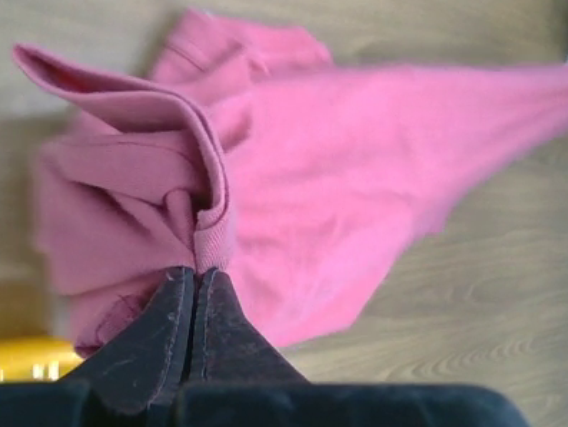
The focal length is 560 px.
I'd like the distance from the camera to the point at [259, 178].
[A] 355 mm
[B] 85 mm
[C] 174 mm
Answer: [A] 355 mm
Distance of the point at [402, 178] from the lens?
[A] 1368 mm
[B] 789 mm
[C] 455 mm
[D] 262 mm
Answer: [C] 455 mm
Who is nearer to the camera, the point at [558, 389] or the point at [407, 294]?
[A] the point at [407, 294]
[B] the point at [558, 389]
Answer: [A] the point at [407, 294]
Which is at less depth: the point at [99, 381] or the point at [122, 146]?
[A] the point at [122, 146]
[B] the point at [99, 381]
Answer: [B] the point at [99, 381]
